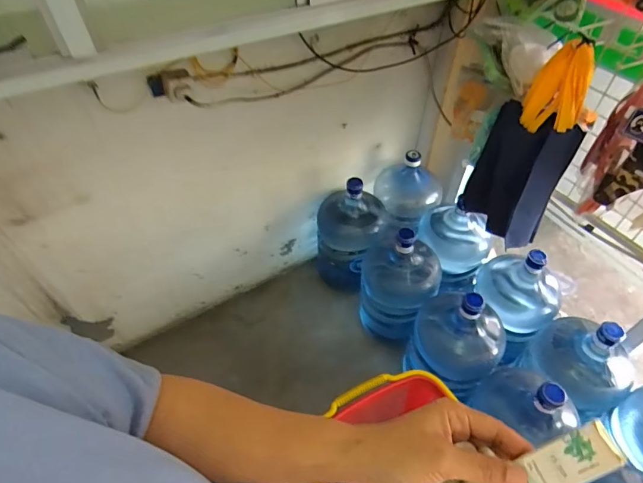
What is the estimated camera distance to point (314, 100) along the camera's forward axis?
4.163 feet

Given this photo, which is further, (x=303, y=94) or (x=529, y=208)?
(x=303, y=94)

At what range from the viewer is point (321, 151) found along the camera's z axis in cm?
156.3

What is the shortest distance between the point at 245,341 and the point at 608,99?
1.503m

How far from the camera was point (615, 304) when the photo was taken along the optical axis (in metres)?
1.770

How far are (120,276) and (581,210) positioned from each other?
137.0cm

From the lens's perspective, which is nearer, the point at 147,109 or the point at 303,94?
the point at 147,109

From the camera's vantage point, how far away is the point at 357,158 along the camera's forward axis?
1.654 metres

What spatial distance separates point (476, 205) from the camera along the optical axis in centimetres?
124.0

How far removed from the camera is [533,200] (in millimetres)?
995

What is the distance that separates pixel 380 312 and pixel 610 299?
3.624ft

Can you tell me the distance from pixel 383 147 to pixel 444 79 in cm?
34.9

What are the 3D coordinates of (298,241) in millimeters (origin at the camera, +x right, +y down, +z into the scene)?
(-97, -1, 1749)

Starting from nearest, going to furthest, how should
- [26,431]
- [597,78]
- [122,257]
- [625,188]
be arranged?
[26,431]
[625,188]
[597,78]
[122,257]

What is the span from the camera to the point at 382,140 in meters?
1.610

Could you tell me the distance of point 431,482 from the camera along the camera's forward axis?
0.961 feet

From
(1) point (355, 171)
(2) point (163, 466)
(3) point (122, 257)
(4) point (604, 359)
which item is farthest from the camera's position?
(1) point (355, 171)

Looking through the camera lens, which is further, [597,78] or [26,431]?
[597,78]

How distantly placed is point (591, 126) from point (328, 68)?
28.59 inches

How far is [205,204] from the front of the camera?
1295mm

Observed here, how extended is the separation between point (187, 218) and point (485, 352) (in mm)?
982

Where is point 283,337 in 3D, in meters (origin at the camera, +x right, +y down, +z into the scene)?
(-0.154, 0.400, 1.729)

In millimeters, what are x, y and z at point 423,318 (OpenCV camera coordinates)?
(368, 277, 1455)
